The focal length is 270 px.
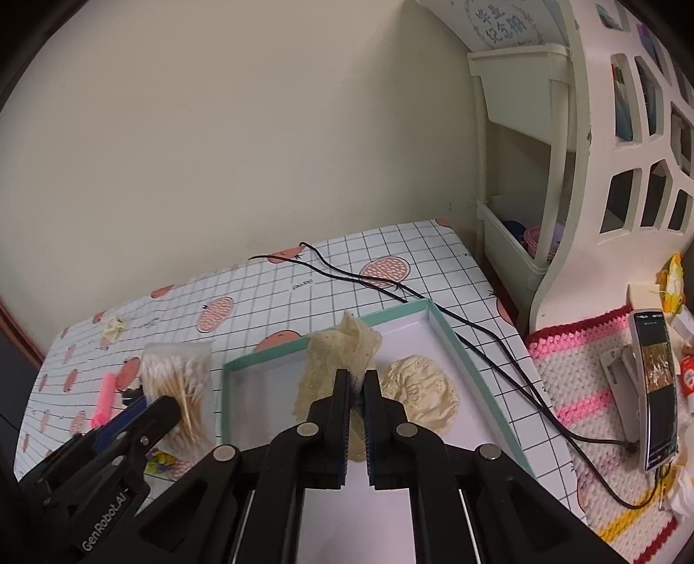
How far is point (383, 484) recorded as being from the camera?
6.1 cm

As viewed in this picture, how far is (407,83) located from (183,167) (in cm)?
40.2

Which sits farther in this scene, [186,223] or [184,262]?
[184,262]

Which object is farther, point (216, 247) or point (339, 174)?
point (216, 247)

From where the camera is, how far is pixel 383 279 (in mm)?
341

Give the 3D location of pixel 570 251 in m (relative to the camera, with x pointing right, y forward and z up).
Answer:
(0.180, 0.163, 0.030)

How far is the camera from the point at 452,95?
1.112 feet

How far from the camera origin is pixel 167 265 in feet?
1.643

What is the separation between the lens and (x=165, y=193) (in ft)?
1.349

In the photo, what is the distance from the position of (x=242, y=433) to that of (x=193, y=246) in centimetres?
41.4

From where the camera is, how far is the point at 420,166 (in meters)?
0.425

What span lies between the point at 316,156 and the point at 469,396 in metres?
0.402

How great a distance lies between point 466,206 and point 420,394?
42.8 cm

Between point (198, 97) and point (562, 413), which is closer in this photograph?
point (562, 413)

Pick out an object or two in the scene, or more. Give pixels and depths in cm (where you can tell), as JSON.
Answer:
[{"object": "phone", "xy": [655, 387]}, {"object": "crocheted mat", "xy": [581, 370], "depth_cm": 19.2}, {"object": "cream lace scrunchie", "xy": [339, 361]}]

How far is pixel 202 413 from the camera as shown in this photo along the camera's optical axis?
13.8 centimetres

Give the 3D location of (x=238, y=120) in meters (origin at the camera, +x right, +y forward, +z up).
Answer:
(-0.175, 0.355, 0.265)

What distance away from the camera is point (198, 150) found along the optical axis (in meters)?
0.375
